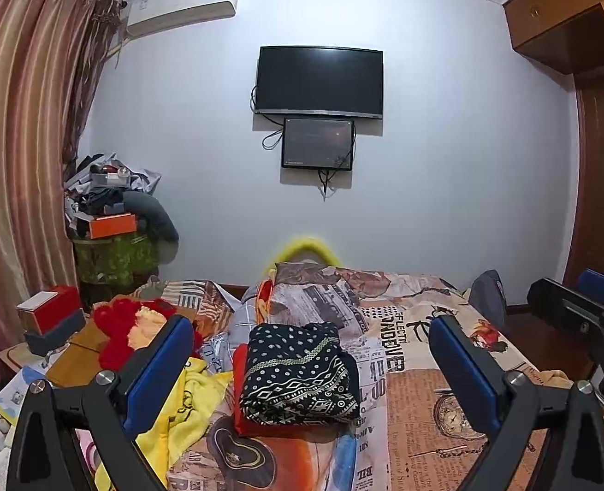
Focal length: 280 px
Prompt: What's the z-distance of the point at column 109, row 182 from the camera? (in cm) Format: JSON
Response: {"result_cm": 138}

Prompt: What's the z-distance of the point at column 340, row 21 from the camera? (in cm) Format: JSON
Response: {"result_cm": 135}

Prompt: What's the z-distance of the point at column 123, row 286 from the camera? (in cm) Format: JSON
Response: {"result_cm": 136}

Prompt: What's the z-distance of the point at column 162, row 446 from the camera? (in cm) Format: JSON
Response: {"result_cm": 32}

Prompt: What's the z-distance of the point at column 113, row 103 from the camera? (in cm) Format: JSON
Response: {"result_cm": 155}

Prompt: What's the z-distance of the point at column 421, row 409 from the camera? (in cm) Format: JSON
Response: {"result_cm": 42}

